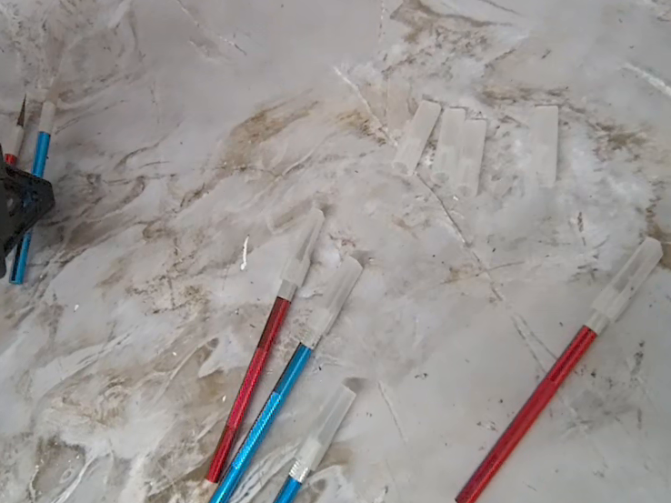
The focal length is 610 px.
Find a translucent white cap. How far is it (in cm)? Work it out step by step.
Position in the image: (612, 301)
Endpoints: (591, 328), (659, 242)
Size in the image = sqrt((659 - 591)^2 + (328 - 242)^2) = 110 px
Actual size ≈ 4.7 cm
Depth = focal length * actual size / size in the image = 610 * 4.7 / 110 = 26.1 cm
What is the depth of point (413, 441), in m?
0.289
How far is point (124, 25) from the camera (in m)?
0.425
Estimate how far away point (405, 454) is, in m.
0.289
